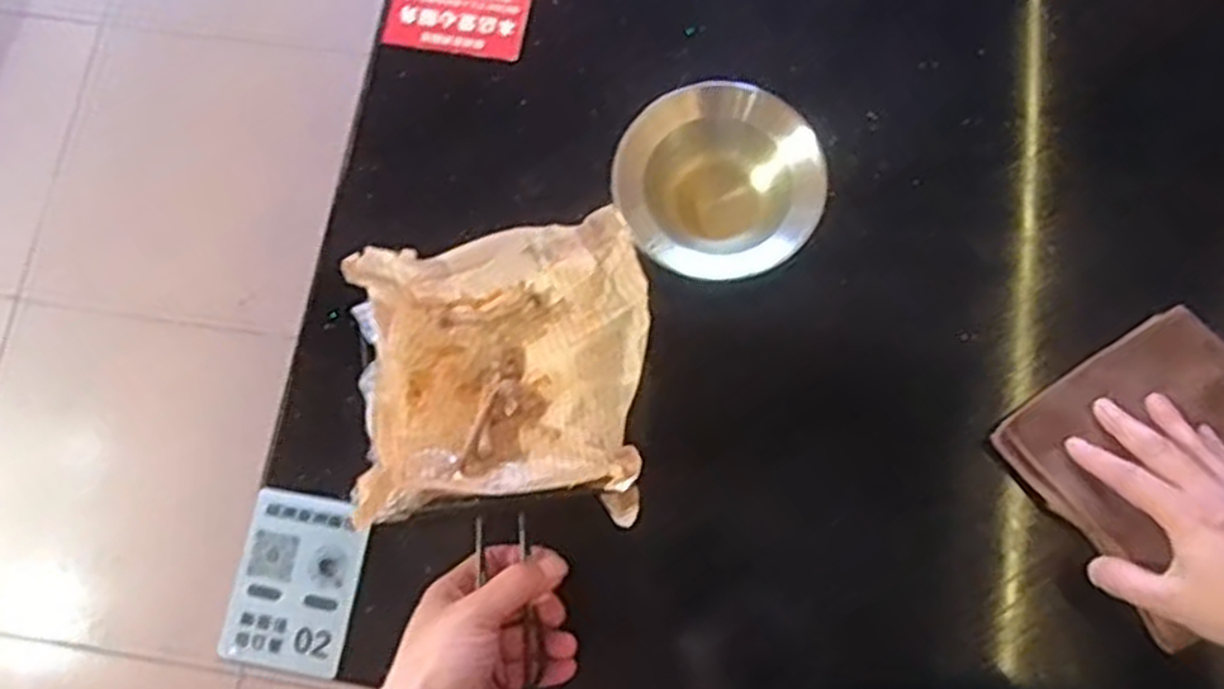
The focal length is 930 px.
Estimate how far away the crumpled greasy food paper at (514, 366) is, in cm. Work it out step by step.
Edges: (611, 205), (613, 519)
Real span ~ 18.3 cm
Span in pixels = sqrt((613 - 611)**2 + (519 - 205)**2) = 314 px
Depth = focal length * real span / span in pixels = 930 * 18.3 / 314 = 54.2 cm
